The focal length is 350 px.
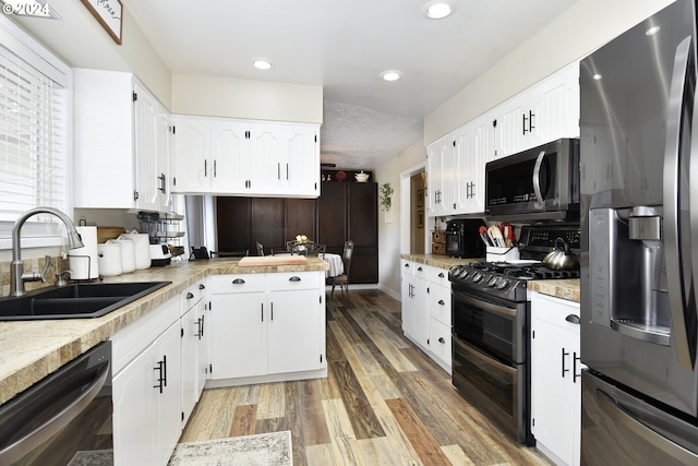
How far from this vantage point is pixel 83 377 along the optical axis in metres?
0.95

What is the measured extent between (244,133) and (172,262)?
132cm

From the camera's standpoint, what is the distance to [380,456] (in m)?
1.88

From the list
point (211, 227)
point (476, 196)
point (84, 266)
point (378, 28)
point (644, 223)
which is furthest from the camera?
point (211, 227)

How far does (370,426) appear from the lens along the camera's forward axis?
2.18 m

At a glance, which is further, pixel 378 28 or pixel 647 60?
pixel 378 28

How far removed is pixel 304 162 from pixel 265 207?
339 centimetres

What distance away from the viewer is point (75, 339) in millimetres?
921

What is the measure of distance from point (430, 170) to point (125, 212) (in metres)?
2.93

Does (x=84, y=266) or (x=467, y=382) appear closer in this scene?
(x=84, y=266)

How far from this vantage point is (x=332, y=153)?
6098mm

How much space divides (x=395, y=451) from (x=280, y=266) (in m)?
1.45

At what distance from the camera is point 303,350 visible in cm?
278

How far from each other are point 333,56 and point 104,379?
8.14ft

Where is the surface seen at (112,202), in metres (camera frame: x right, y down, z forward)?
(-1.46, -0.19, 2.17)

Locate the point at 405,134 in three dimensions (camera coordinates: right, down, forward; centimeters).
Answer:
(79, -138, 491)

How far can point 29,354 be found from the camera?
0.82 metres

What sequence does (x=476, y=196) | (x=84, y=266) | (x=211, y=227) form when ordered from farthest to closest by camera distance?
(x=211, y=227)
(x=476, y=196)
(x=84, y=266)

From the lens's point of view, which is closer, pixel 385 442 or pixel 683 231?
pixel 683 231

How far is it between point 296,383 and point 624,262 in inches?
92.8

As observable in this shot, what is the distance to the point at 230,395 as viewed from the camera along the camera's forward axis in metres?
2.59

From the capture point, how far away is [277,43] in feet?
8.18

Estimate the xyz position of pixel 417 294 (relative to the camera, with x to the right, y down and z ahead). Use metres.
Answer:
(0.68, 0.61, 3.50)
